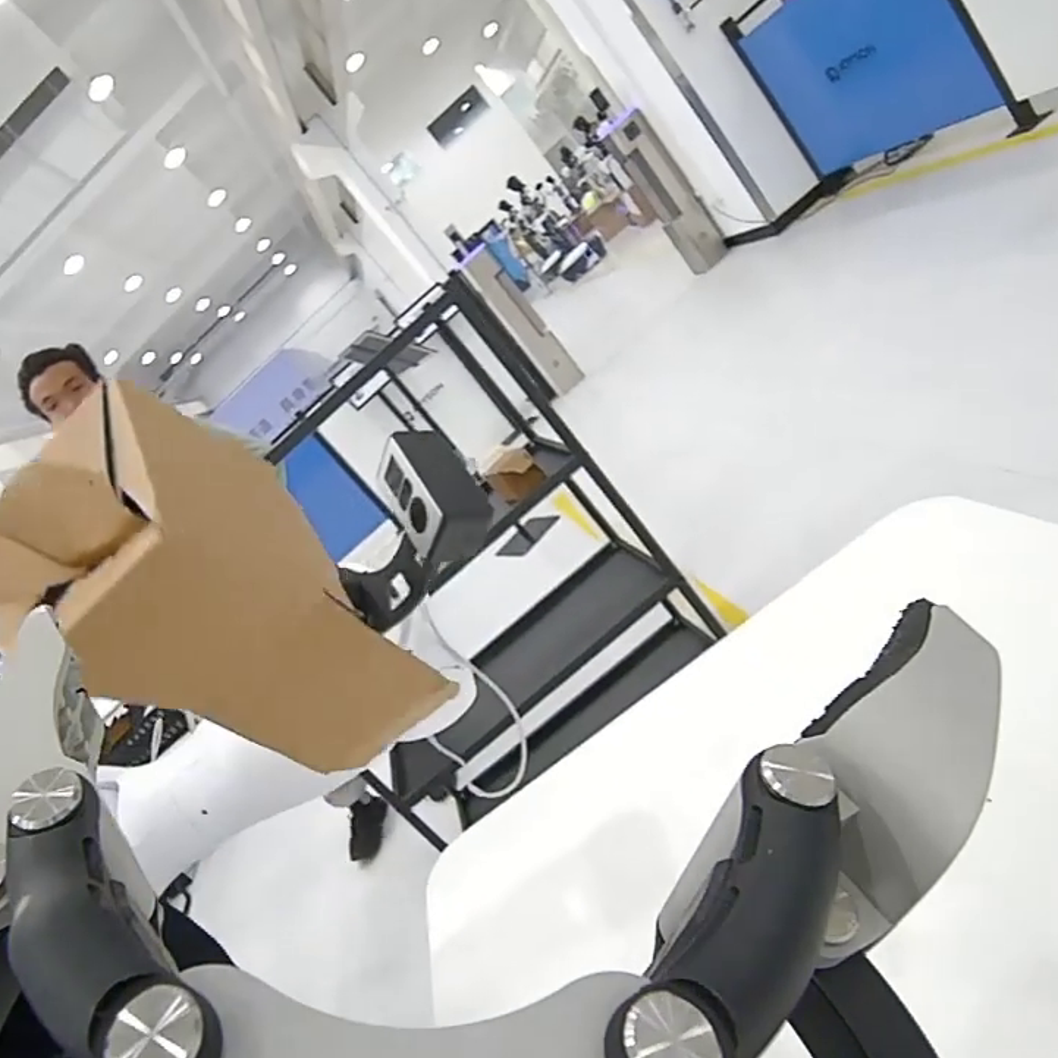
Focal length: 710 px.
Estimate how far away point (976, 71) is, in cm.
268.3
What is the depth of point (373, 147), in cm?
565.6
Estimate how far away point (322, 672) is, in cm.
29.0
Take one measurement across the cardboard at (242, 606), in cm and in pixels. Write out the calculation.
True span ~ 19.8 cm
Endpoints: (9, 484), (434, 707)
Apparent span = sqrt((434 - 9)**2 + (707 - 484)**2) = 480 px
